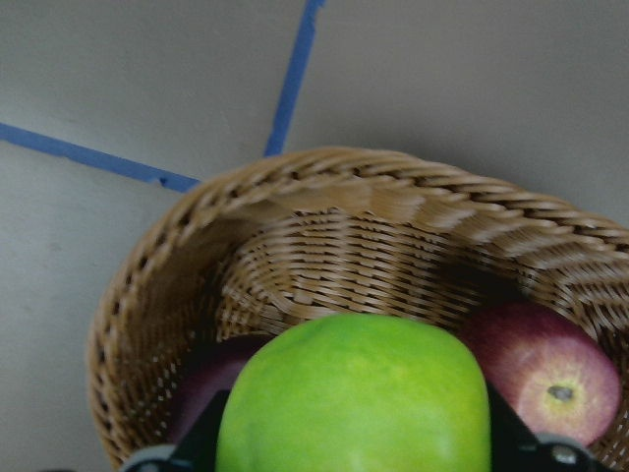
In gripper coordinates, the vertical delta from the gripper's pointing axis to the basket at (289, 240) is 4.4 centimeters up.
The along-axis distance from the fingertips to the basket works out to 10.7 centimeters.
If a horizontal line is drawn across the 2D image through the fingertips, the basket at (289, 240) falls above it.
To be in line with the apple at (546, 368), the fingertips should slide 10.0 centimeters right.
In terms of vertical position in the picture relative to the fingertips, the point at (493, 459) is further down.
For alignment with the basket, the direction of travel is left.
